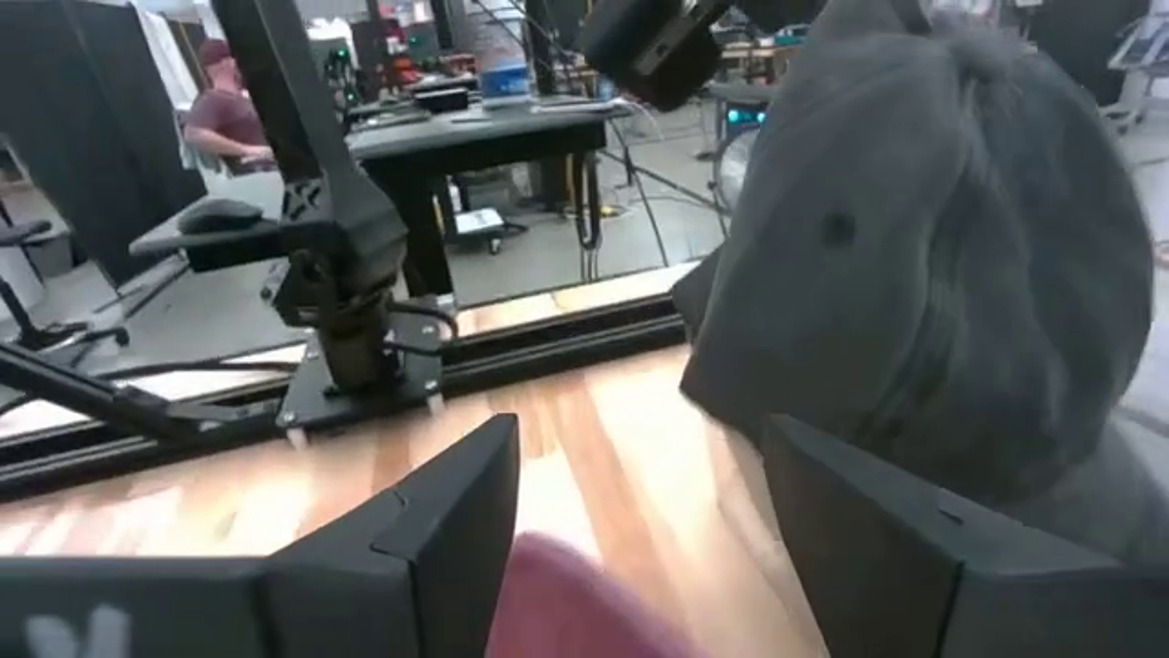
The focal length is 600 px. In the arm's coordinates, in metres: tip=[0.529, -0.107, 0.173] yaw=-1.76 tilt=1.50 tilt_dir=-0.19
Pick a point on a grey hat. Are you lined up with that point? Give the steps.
Grey hat: at (912, 238)
Going straight down, the gripper lands: below the image
Gap right in the image ~ 0.084 m
Gap up in the image ~ 0.073 m
Image right, in the arm's axes = (cos(yaw), sin(yaw)) = (cos(-1.76), sin(-1.76)) = (-0.188, -0.982)
Image up, in the arm's axes = (-sin(yaw), cos(yaw)) = (0.982, -0.188)
Move = gap right * image right + gap up * image up = 0.084 * (-0.188, -0.982) + 0.073 * (0.982, -0.188) = (0.056, -0.096) m
Target = tip + move = (0.529, -0.107) + (0.056, -0.096) = (0.585, -0.203) m
Distance to move = sqrt(0.056**2 + (-0.096)**2) = 0.111 m
Lined up (within 0.02 m)? 0.111 >= 0.02, so no
